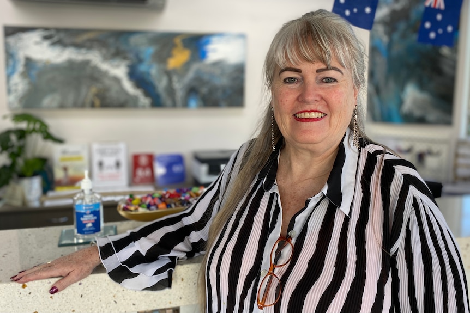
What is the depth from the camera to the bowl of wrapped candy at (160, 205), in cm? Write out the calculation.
Edges: (117, 206), (200, 195)
Actual size across the line of sight ≈ 31.4 cm
Apparent size = √((200 - 117)² + (206 - 195)²) = 84 px
Focal length ≈ 410 px
Distance from the camera = focal length × actual size / apparent size = 410 × 31.4 / 84 = 153.3 cm
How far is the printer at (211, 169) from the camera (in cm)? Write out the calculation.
Edges: (193, 152), (234, 152)
Actual size across the line of sight ≈ 32.6 cm
Apparent size = 234 - 193 = 41 px
Distance from the camera = focal length × actual size / apparent size = 410 × 32.6 / 41 = 326.0 cm
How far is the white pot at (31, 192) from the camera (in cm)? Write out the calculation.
Edges: (31, 176), (31, 206)
Actual size across the line of sight ≈ 22.3 cm
Apparent size = 206 - 176 = 30 px
Distance from the camera = focal length × actual size / apparent size = 410 × 22.3 / 30 = 304.8 cm
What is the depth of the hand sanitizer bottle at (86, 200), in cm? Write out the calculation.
Edges: (86, 170), (89, 237)
Actual size across the line of sight ≈ 23.3 cm
Apparent size = √((89 - 86)² + (237 - 170)²) = 67 px
Distance from the camera = focal length × actual size / apparent size = 410 × 23.3 / 67 = 142.6 cm
